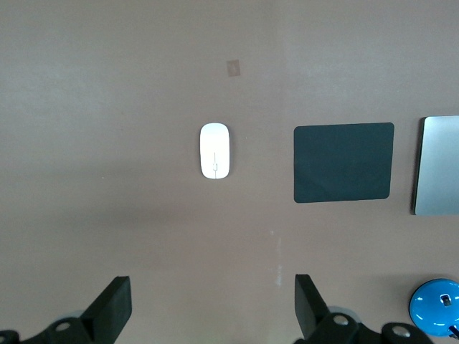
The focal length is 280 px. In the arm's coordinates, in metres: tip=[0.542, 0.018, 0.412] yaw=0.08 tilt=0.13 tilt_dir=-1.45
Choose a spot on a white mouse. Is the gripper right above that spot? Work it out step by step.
White mouse: pixel (214, 141)
Where the gripper would land: (225, 161)
Gap right in the picture ≈ -0.021 m
Gap up in the picture ≈ 0.042 m
Picture right, in the arm's axes = (cos(yaw), sin(yaw)) = (cos(0.08), sin(0.08)) = (0.997, 0.080)
Picture up, in the arm's axes = (-sin(yaw), cos(yaw)) = (-0.080, 0.997)
Move = gap right * picture right + gap up * picture up = -0.021 * (0.997, 0.080) + 0.042 * (-0.080, 0.997) = (-0.024, 0.040) m
New position = tip + move = (0.542, 0.018) + (-0.024, 0.040) = (0.518, 0.058) m
Length of the move = sqrt((-0.024)^2 + 0.040^2) = 0.047 m
Lined up (within 0.02 m)? 0.047 >= 0.02, so no
